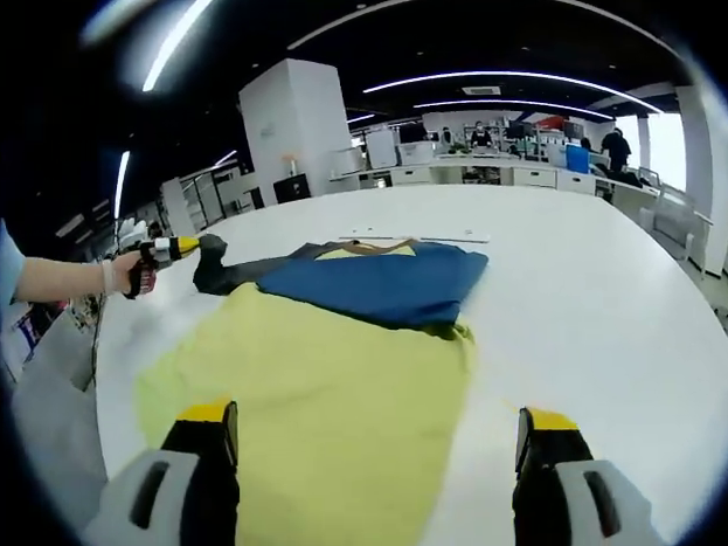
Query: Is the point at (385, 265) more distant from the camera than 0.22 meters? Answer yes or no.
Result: Yes
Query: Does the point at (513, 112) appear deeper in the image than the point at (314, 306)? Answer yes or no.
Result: Yes
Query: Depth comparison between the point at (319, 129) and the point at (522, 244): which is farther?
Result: The point at (319, 129)
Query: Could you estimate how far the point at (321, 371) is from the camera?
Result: 0.191 meters
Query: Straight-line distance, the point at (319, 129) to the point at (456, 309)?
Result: 2.872 meters
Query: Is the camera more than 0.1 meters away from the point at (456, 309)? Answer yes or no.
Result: Yes
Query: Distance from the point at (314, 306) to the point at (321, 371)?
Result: 0.101 meters
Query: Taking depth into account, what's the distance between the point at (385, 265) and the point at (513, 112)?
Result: 6.433 meters
